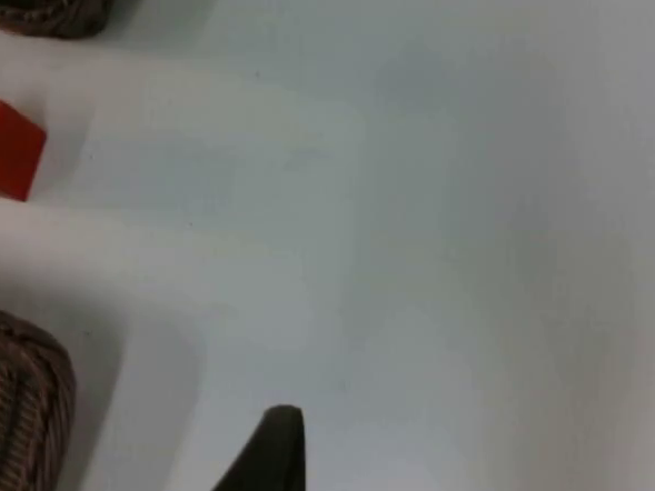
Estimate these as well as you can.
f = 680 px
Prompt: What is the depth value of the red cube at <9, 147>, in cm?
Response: Maybe 42.5cm.

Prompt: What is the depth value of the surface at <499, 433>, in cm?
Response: Maybe 36.7cm.

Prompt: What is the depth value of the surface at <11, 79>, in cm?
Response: Maybe 47.4cm.

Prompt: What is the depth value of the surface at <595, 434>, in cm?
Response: Maybe 35.9cm.

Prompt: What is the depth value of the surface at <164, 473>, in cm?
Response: Maybe 38.9cm.

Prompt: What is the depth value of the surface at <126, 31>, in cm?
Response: Maybe 47.1cm.

